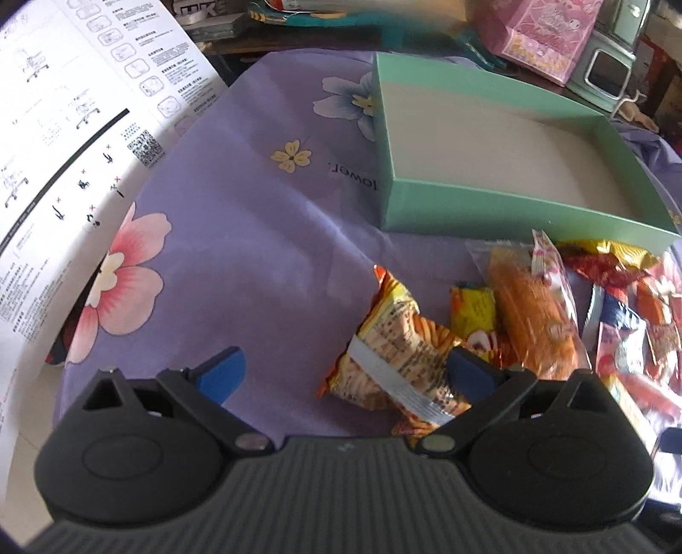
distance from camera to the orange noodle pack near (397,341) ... 0.152 meters.
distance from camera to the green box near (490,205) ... 0.219 meters.
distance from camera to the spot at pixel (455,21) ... 0.381 meters.
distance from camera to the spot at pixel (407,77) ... 0.348 meters.
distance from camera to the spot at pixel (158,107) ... 0.362 meters.
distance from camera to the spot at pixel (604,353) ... 0.177 meters.
